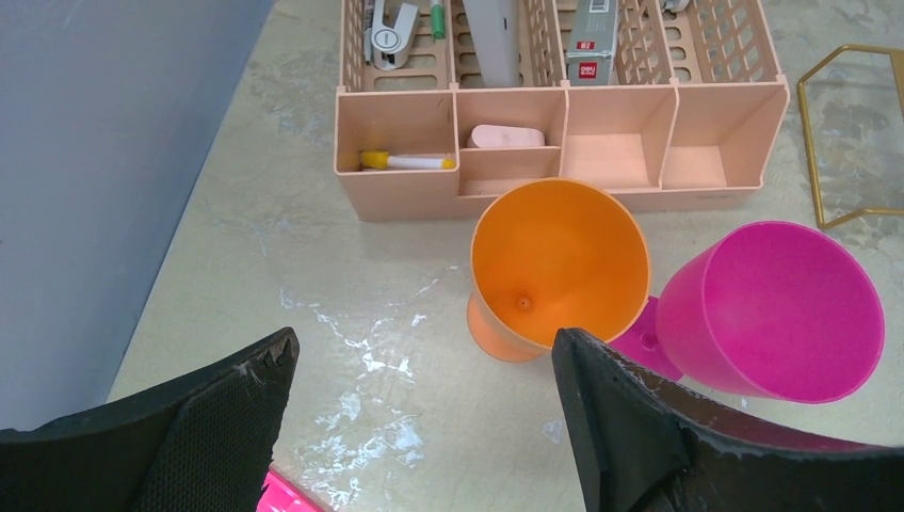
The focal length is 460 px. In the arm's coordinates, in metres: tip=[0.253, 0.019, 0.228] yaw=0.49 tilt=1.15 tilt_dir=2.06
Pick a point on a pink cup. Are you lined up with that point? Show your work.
Pink cup: pixel (770, 322)
Where the gripper would land, going straight down: (446, 380)
Offset right in the picture ≈ 0.184 m
Offset up in the picture ≈ 0.026 m
Picture right, in the arm's axes = (cos(yaw), sin(yaw)) = (cos(0.49), sin(0.49)) = (0.882, 0.471)
Picture up, in the arm's axes = (-sin(yaw), cos(yaw)) = (-0.471, 0.882)
Move = offset right × picture right + offset up × picture up = 0.184 × (0.882, 0.471) + 0.026 × (-0.471, 0.882) = (0.150, 0.110) m
New position = tip + move = (0.253, 0.019) + (0.150, 0.110) = (0.403, 0.129) m
Distance to move = √(0.150² + 0.110²) = 0.186 m
Lined up (within 0.02 m)? 0.186 ≥ 0.02, so no
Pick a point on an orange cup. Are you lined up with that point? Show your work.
Orange cup: pixel (560, 258)
Where the gripper would land, going straight down: (446, 380)
Offset right in the picture ≈ 0.071 m
Offset up in the picture ≈ 0.067 m
Picture right, in the arm's axes = (cos(yaw), sin(yaw)) = (cos(0.49), sin(0.49)) = (0.882, 0.471)
Picture up, in the arm's axes = (-sin(yaw), cos(yaw)) = (-0.471, 0.882)
Move = offset right × picture right + offset up × picture up = 0.071 × (0.882, 0.471) + 0.067 × (-0.471, 0.882) = (0.031, 0.093) m
New position = tip + move = (0.253, 0.019) + (0.031, 0.093) = (0.284, 0.112) m
Distance to move = √(0.031² + 0.093²) = 0.098 m
Lined up (within 0.02 m)? 0.098 ≥ 0.02, so no
